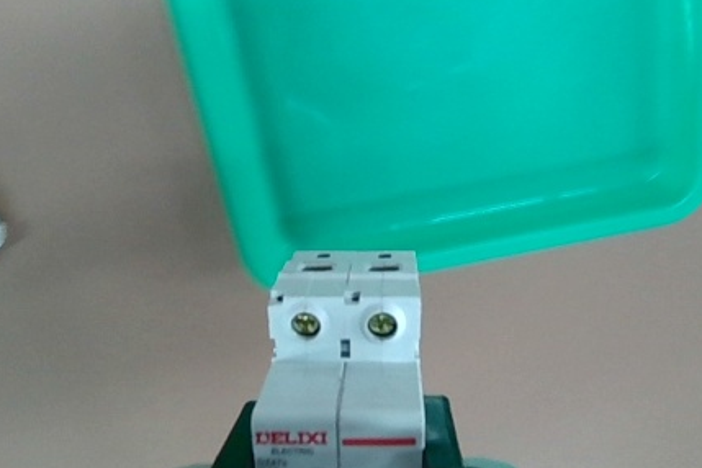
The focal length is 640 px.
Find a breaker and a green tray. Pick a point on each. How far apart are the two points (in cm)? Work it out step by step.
Breaker: at (337, 418), depth ≈ 13.0 cm
Green tray: at (454, 43), depth ≈ 41.1 cm
Offset in the image plane ≈ 15.6 cm
Depth offset = 41.1 - 13.0 = 28.1 cm
Straight-line distance = sqrt(offset in the image plane^2 + depth offset^2) = sqrt(15.6^2 + 28.1^2) = 32.1 cm
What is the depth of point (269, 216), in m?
0.43
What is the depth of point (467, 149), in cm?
44.0
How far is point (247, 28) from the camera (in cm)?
39.6
